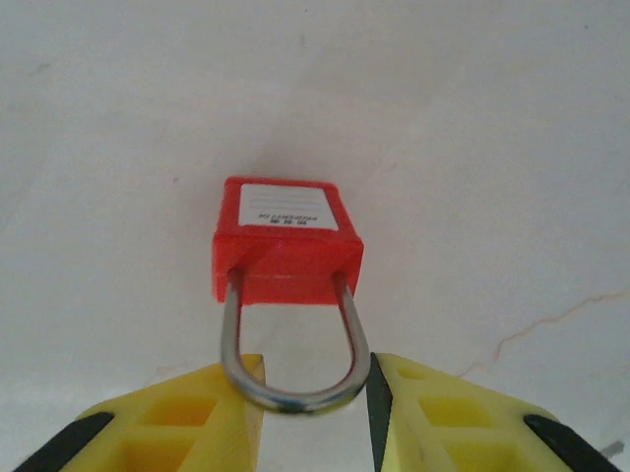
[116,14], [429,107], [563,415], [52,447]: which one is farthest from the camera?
[563,415]

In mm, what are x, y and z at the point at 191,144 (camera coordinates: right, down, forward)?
(-42, -32, 134)

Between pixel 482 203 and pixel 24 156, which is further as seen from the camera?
pixel 482 203

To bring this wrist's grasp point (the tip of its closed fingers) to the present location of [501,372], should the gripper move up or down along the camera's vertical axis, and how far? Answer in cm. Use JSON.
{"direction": "down", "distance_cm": 2.7}

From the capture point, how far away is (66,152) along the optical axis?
128 millimetres

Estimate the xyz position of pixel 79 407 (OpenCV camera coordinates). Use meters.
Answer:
(-0.087, 0.064, 0.143)

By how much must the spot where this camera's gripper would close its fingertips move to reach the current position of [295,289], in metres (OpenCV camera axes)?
(-0.006, -0.019, 0.009)

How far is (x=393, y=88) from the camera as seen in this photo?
0.465 ft

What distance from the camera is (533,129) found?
15.3 cm

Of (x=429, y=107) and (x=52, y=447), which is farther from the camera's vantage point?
(x=429, y=107)

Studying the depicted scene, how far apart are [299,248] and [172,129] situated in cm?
6.9

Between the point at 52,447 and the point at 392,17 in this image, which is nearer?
the point at 52,447

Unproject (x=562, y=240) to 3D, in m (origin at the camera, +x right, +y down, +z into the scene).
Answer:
(0.107, 0.002, 0.164)

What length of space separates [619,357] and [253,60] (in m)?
0.21

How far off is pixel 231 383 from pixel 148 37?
0.11 m

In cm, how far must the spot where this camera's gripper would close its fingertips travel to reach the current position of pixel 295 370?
6.4

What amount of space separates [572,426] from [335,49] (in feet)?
0.65

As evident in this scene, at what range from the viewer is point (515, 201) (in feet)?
0.52

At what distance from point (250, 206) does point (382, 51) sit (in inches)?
3.04

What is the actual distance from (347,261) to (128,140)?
0.285ft

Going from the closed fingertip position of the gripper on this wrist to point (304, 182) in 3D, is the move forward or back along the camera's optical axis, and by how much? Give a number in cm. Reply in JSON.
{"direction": "forward", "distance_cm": 4.5}

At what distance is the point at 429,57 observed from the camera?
0.14 metres

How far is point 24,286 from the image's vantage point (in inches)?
5.23

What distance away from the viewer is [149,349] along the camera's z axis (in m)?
0.14

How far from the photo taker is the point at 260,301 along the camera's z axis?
10.3 cm

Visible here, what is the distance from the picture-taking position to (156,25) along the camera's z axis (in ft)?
0.41

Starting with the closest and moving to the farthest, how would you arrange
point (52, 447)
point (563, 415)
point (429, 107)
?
point (52, 447) → point (429, 107) → point (563, 415)
